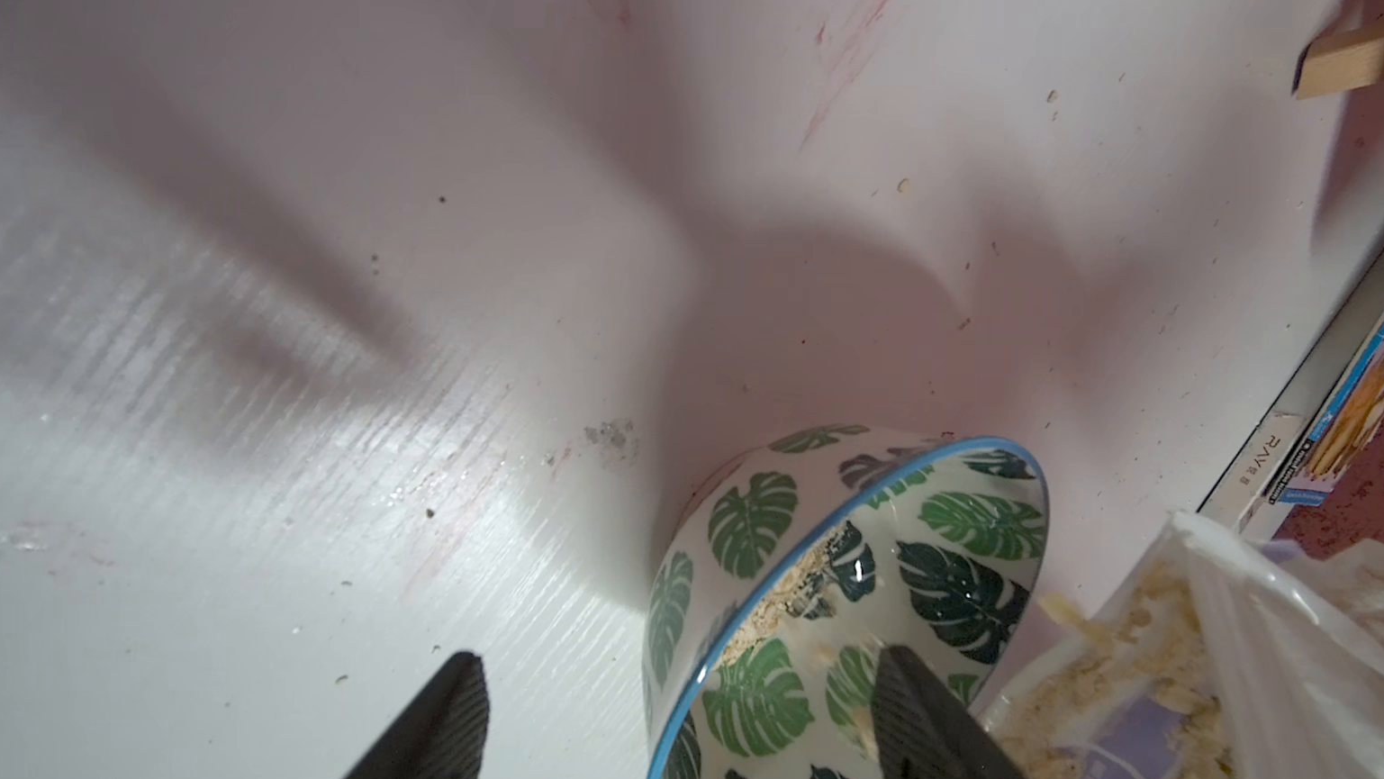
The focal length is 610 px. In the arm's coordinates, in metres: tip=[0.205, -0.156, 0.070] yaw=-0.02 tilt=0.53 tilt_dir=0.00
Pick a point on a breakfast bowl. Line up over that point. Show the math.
Breakfast bowl: at (759, 536)
Spot straight below the gripper: (551, 462)
Gap right in the picture ~ 0.028 m
Gap up in the picture ~ 0.002 m
Picture right, in the arm's axes = (cos(yaw), sin(yaw)) = (cos(-0.02), sin(-0.02)) = (1.000, -0.020)
Picture up, in the arm's axes = (-sin(yaw), cos(yaw)) = (0.020, 1.000)
Move = gap right * picture right + gap up * picture up = 0.028 * (1.000, -0.020) + 0.002 * (0.020, 1.000) = (0.028, 0.001) m
New position = tip + move = (0.205, -0.156) + (0.028, 0.001) = (0.233, -0.155) m
Length of the move = sqrt(0.028**2 + 0.001**2) = 0.028 m
Lined up before the move (within 0.02 m)? 0.028 >= 0.02, so no
